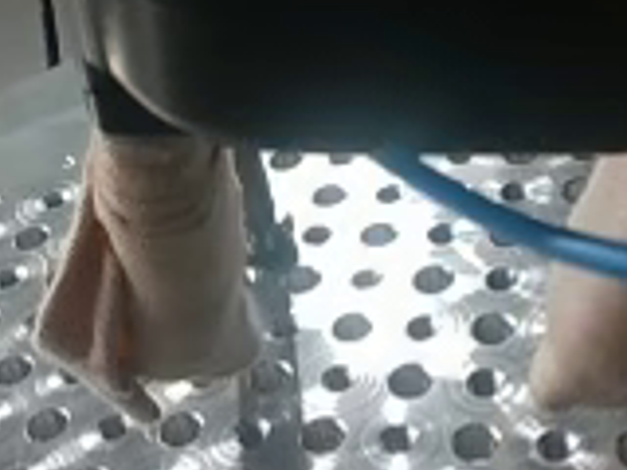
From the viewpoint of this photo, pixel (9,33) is 189.8 centimeters away.
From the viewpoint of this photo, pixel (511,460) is 20.3 centimeters away.
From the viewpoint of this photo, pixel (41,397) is 23.9 centimeters away.
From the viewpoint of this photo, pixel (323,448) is 21.4 centimeters away.
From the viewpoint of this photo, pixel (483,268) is 24.2 centimeters away.
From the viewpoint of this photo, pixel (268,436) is 21.9 centimeters away.
